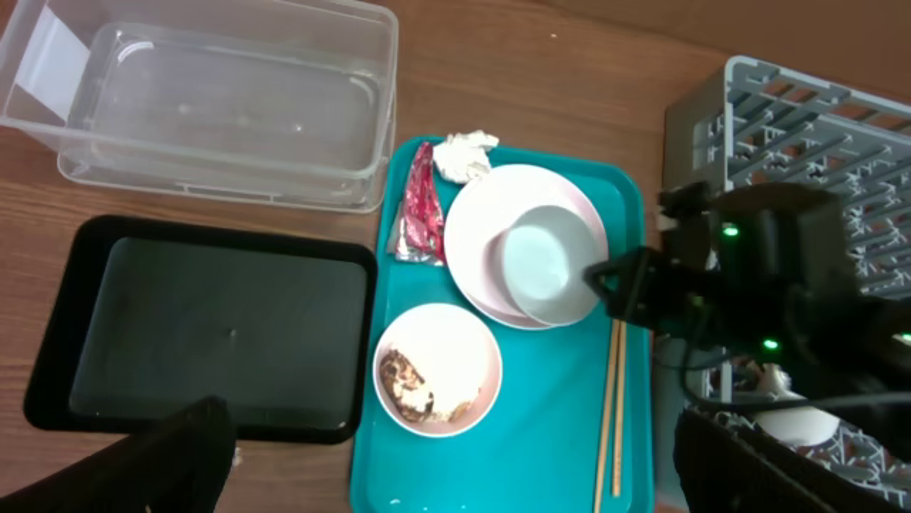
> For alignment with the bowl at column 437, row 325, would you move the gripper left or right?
left
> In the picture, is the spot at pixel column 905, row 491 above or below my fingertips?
Below.
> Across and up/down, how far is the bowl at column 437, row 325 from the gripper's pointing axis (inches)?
0.7 inches left / 7.4 inches down.
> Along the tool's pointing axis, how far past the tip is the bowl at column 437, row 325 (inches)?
12.2 inches forward.
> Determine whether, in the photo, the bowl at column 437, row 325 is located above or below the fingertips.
Above.
